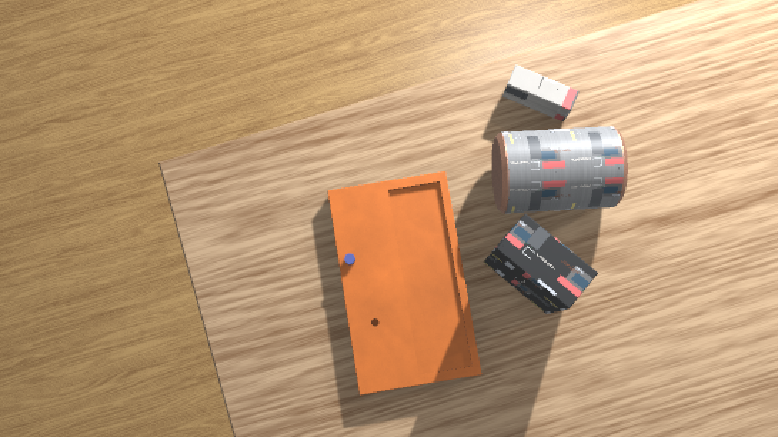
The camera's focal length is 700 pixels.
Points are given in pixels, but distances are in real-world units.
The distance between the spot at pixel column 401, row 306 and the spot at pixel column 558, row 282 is 15 cm.
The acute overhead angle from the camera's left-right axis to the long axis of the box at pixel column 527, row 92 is 24 degrees.
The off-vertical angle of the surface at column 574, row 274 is 90 degrees.
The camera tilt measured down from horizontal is 80 degrees.
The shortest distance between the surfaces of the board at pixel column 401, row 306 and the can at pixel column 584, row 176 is 4 cm.
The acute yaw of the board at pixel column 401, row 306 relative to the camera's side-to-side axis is 81 degrees.
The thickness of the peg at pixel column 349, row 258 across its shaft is 1 cm.
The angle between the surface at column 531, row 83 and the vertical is 89 degrees.
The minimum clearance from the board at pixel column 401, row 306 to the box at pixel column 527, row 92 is 10 cm.
